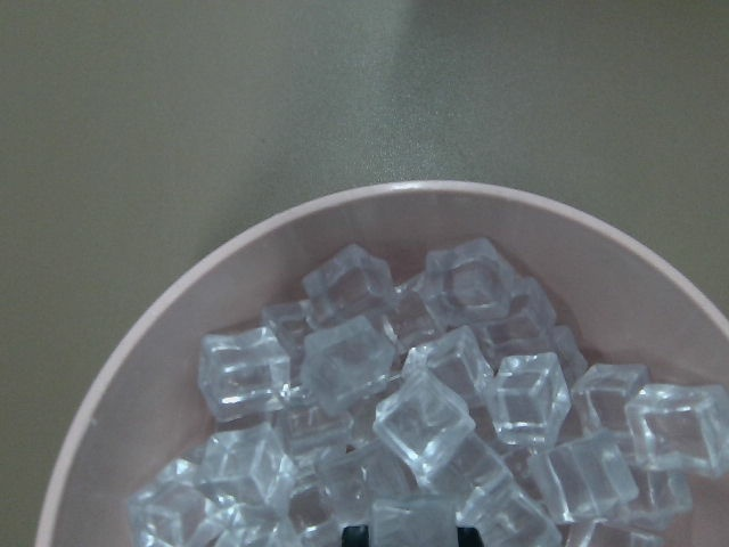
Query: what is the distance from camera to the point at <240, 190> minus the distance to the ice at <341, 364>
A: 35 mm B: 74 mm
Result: B: 74 mm
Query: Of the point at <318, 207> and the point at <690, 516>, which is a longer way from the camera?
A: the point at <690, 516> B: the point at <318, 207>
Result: A: the point at <690, 516>
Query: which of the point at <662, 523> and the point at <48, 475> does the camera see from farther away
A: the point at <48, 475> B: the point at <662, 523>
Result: A: the point at <48, 475>
